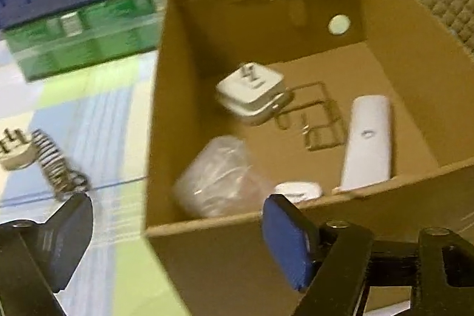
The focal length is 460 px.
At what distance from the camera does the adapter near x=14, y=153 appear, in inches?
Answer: 19.9 in.
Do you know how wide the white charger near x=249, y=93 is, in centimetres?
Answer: 6.6 cm.
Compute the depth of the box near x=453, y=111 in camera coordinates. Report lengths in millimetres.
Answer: 291 mm.
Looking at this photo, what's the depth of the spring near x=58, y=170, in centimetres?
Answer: 43.3 cm.
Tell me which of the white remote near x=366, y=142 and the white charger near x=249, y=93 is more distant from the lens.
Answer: The white charger.
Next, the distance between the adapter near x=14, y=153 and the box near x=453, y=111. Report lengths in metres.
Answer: 0.450 m.
